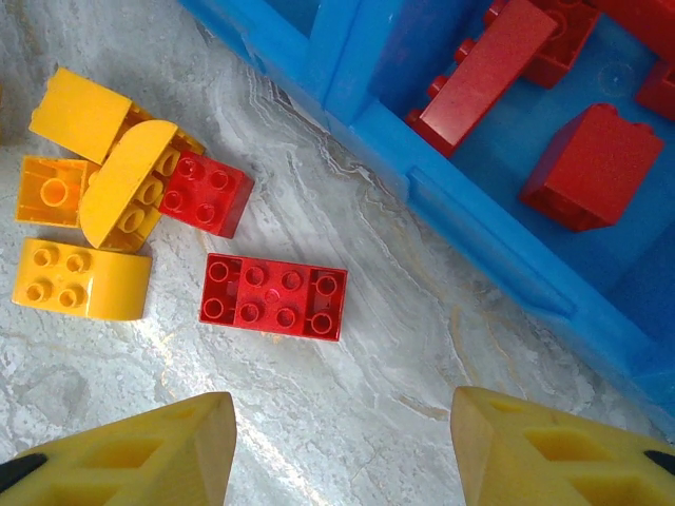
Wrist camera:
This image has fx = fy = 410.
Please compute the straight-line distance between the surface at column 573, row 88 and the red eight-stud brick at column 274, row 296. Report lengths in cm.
17.1 cm

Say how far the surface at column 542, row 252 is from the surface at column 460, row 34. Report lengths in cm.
10.7 cm

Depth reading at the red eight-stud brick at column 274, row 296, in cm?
18.2 cm

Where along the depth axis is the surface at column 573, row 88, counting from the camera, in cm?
19.4 cm

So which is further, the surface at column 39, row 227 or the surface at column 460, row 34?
the surface at column 39, row 227

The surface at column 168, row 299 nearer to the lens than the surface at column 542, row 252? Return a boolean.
false

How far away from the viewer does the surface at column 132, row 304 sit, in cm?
19.8 cm

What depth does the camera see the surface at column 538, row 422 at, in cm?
7.2 cm

